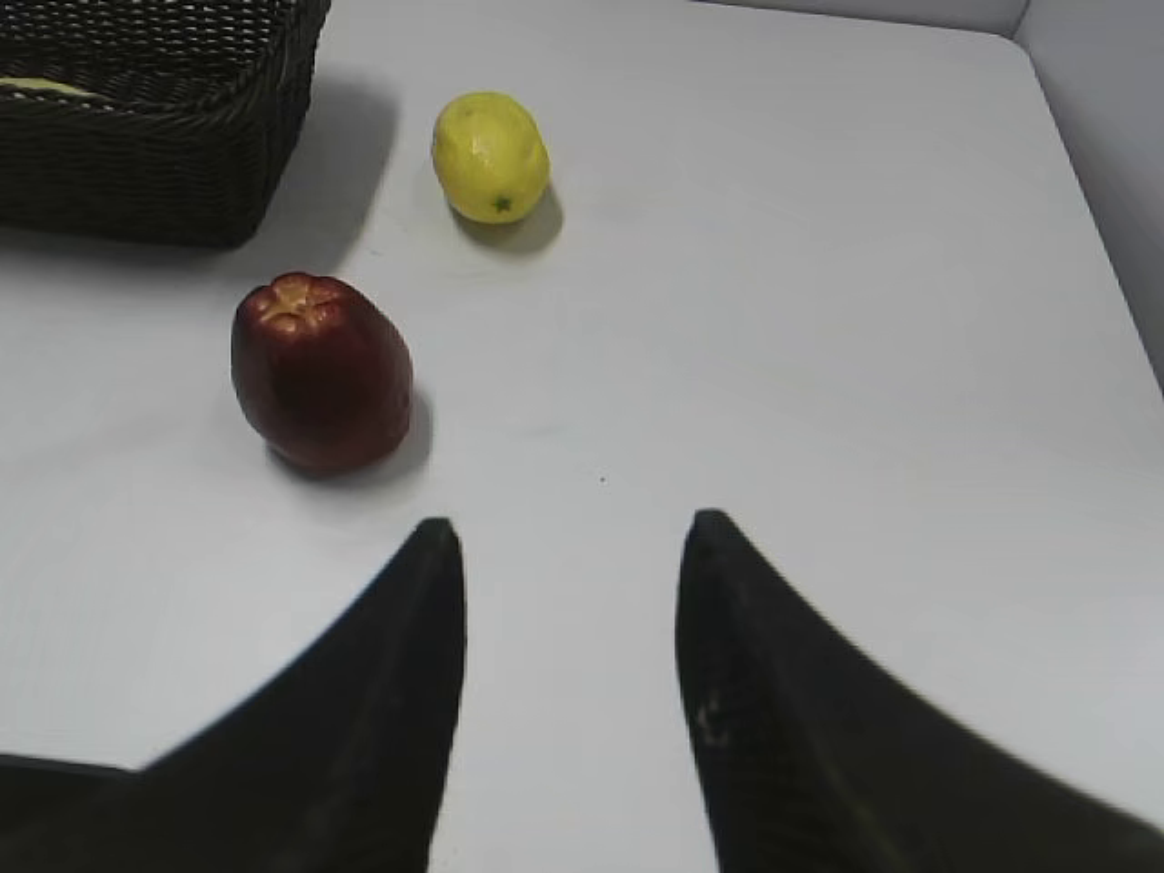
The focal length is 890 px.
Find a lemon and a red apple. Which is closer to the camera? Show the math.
Lemon: at (490, 155), depth ≈ 41.3 cm
Red apple: at (322, 371), depth ≈ 31.8 cm
Depths: 31.8 < 41.3
Closer to the camera: red apple
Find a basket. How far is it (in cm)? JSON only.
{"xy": [146, 130], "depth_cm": 36.9}
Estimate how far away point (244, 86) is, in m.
0.37
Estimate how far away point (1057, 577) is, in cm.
32.6
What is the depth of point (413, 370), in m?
0.38
